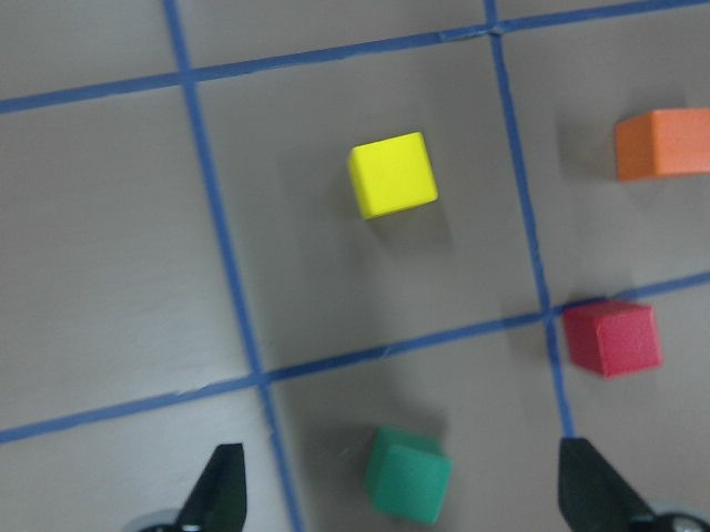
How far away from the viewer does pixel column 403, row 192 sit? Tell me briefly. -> Roughly 0.358m from the viewpoint.
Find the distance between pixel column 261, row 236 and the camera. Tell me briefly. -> About 0.398m from the camera.
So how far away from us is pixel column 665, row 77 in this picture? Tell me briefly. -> 0.431m or so.
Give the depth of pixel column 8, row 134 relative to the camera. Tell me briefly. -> Somewhere near 0.374m.
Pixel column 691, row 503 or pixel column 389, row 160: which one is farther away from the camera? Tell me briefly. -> Probably pixel column 691, row 503.
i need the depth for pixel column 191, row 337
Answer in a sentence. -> It's about 0.395m away.
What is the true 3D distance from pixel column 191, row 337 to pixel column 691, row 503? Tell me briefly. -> 0.451m or so.
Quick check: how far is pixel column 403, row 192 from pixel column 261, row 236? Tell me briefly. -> Roughly 0.117m in a straight line.
